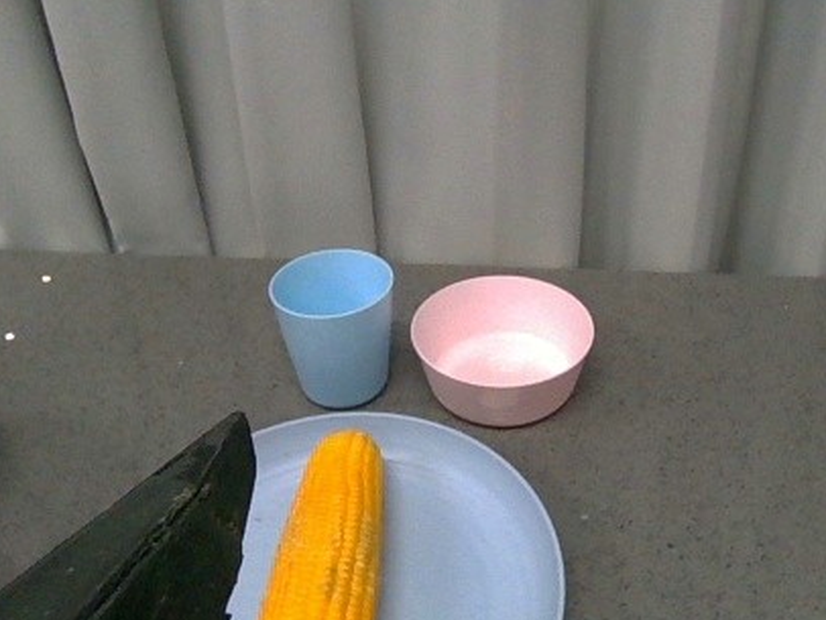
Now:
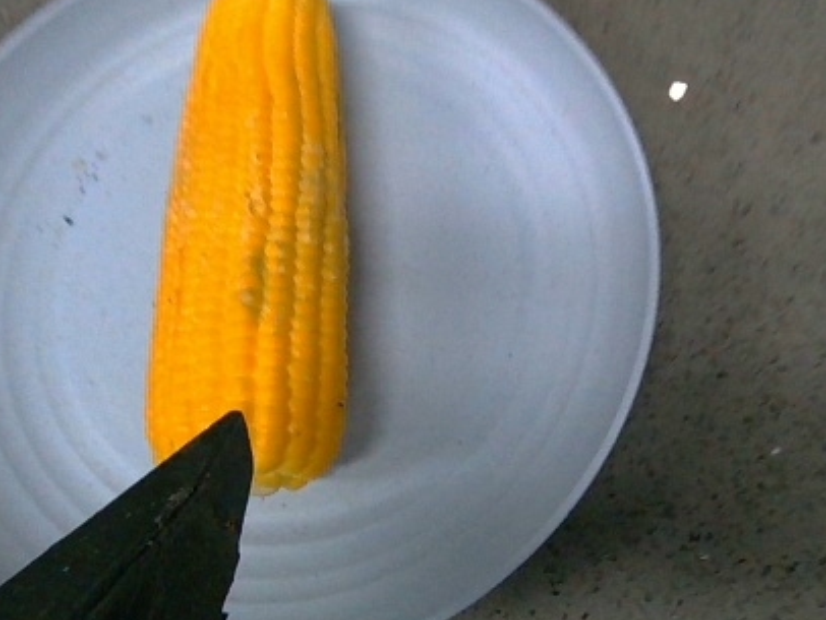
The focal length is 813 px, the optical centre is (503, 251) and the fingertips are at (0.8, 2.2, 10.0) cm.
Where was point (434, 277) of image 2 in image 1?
[429, 617]
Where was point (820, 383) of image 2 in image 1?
out of view
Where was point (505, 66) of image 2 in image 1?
[480, 495]
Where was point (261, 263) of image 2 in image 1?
[335, 571]
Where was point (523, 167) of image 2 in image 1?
[488, 553]
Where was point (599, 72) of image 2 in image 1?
[533, 494]
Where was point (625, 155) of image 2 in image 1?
[549, 544]
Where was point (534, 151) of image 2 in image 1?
[495, 544]
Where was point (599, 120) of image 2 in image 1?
[534, 525]
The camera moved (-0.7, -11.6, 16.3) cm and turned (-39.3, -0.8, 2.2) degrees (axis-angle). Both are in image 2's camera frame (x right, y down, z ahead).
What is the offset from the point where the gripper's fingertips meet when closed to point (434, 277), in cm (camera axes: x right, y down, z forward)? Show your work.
In image 1: (429, 617)
Lens distortion: small
With the camera's turn undone = (429, 617) rotated by (39.3, 0.8, -2.2) degrees = (447, 34)
Disparity in y = 34 - 277 = -243 px
Pixels from centre = 34 - 251 = -217 px
Depth = (focal length * move down - pixels from centre * move ahead) / disparity = (813 * (-11.6) - (-217) * 16.3) / (-243) = (-9430.8 - (-3537.1)) / (-243) = -5893.7 / (-243) = 24.3 cm
Right of the camera = (x - centre x) * depth / focal length = (434 - 503) * 24.3 / 813 = -2.1 cm
Down from the camera = (y - centre y) * depth / focal length = (277 - 251) * 24.3 / 813 = 0.8 cm
Offset = (right, down, depth) - fingertips = (-2.1, 0.8, 24.3) - (0.8, 2.2, 10.0) = (-2.9, -1.4, 14.3) cm
Would the fingertips close on that exact spot? no
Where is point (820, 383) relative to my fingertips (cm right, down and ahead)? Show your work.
In image 1: out of view, so can't triangulate
Estimated depth ≈ 23.8 cm
Right of the camera = (x - centre x) * depth / focal length = (820 - 503) * 23.8 / 813 = 9.3 cm
Down from the camera = (y - centre y) * depth / focal length = (383 - 251) * 23.8 / 813 = 3.9 cm
Offset = (right, down, depth) - fingertips = (9.3, 3.9, 23.8) - (0.8, 2.2, 10.0) = (8.5, 1.7, 13.8) cm
Would the fingertips close on that exact spot? no
